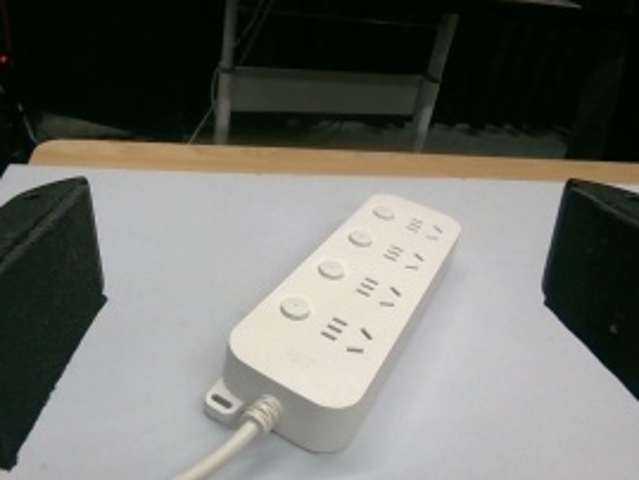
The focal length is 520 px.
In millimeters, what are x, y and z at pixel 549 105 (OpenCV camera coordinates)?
(1273, -746, 2919)

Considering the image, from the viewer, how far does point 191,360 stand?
0.876 ft

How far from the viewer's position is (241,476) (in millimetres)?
220

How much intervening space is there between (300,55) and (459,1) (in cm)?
99.8

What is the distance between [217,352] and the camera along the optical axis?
27.5cm

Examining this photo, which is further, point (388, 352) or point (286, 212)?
point (286, 212)

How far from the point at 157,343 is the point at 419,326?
15.6cm

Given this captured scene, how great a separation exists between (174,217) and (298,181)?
0.127m

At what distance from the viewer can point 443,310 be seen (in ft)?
1.115

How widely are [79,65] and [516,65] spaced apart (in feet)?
6.990

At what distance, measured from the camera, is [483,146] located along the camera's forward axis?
2.717 meters

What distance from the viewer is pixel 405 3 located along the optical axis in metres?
1.188

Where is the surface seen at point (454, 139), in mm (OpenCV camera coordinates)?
(705, -531, 2739)

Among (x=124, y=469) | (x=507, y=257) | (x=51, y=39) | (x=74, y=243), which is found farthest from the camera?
(x=51, y=39)

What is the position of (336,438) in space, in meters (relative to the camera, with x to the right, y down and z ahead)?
(0.007, 0.088, 0.232)

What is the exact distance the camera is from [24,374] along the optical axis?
0.233 ft

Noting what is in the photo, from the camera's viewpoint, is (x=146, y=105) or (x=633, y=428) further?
(x=146, y=105)

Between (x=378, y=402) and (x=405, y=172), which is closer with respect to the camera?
(x=378, y=402)

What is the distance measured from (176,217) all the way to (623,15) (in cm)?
144.5

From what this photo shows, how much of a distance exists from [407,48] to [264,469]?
2218mm

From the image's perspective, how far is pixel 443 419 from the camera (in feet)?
0.869

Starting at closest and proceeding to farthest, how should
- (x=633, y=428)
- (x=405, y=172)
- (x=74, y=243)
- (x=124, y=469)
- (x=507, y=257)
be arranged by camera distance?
1. (x=74, y=243)
2. (x=124, y=469)
3. (x=633, y=428)
4. (x=507, y=257)
5. (x=405, y=172)

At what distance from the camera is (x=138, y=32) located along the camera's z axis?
1.743 m
